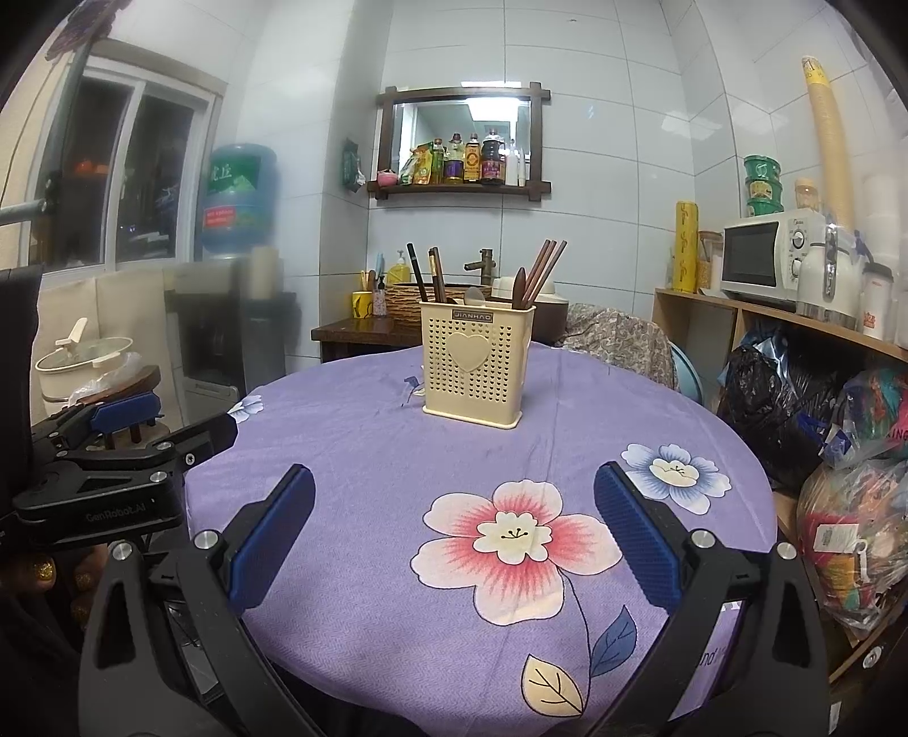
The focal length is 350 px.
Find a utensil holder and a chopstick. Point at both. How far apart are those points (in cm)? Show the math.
Utensil holder: pixel (474, 349), depth ≈ 43.2 cm
Chopstick: pixel (537, 287), depth ≈ 44.8 cm
Gap in the image plane ≈ 12.0 cm
Depth gap = 44.8 - 43.2 = 1.6 cm
Total distance = √(gap in the image plane² + depth gap²) = √(12.0² + 1.6²) = 12.1 cm
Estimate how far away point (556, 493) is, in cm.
31.0
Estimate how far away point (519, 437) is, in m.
0.423
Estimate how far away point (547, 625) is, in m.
0.168
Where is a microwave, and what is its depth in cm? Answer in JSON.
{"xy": [745, 262], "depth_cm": 75.2}
